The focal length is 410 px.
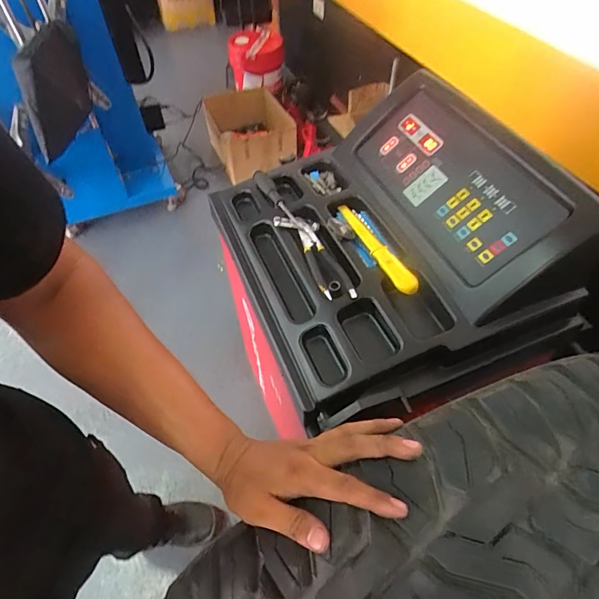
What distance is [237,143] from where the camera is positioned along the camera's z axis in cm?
208.0

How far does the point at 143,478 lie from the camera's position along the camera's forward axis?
1250mm

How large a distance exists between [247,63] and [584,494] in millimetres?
2531

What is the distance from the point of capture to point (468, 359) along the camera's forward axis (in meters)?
0.656

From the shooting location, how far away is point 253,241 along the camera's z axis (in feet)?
2.776

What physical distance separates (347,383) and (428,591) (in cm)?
34.3

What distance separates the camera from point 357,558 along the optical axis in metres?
0.319

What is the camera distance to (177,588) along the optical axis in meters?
0.419

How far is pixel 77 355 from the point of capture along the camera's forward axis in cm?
34.7

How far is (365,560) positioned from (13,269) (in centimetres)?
34.1

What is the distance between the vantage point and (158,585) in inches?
44.28

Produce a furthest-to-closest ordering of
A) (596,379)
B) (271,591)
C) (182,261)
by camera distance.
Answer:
1. (182,261)
2. (596,379)
3. (271,591)

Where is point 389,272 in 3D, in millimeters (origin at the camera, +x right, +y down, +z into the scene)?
(151, -45, 693)

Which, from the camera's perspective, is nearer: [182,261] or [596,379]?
[596,379]

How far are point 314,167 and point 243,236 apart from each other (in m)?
0.252

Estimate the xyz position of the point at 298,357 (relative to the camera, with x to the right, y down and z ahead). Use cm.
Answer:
(-0.1, 9.4, 66.9)

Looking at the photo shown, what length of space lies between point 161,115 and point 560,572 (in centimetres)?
241.6

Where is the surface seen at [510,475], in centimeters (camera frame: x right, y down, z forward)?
(16.5, 13.7, 32.3)

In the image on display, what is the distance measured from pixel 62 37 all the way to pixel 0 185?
1.221 metres

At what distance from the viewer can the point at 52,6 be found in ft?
3.878

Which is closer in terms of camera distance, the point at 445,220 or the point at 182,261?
the point at 445,220

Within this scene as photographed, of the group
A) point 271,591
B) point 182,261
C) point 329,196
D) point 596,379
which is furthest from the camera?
point 182,261

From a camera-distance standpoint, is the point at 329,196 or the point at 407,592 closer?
the point at 407,592
